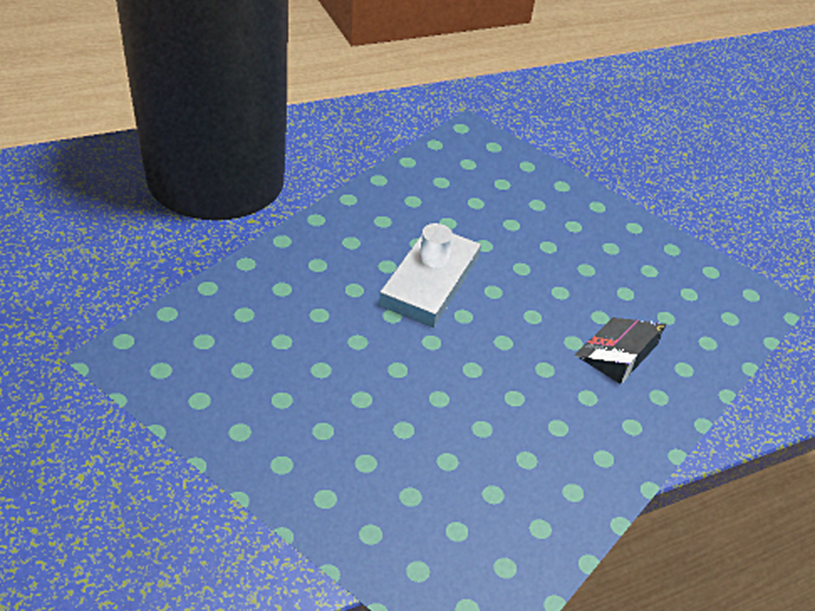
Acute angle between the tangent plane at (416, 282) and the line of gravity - 90 degrees
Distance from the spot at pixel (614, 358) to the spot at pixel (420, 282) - 7.2in
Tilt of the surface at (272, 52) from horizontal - 89 degrees
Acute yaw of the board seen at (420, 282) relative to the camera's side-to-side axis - 65 degrees
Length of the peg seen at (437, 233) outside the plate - 1.1in
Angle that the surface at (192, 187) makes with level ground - 88 degrees
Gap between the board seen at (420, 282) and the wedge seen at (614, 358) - 4.7in
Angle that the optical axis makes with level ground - 44 degrees
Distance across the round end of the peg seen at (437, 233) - 1.1in
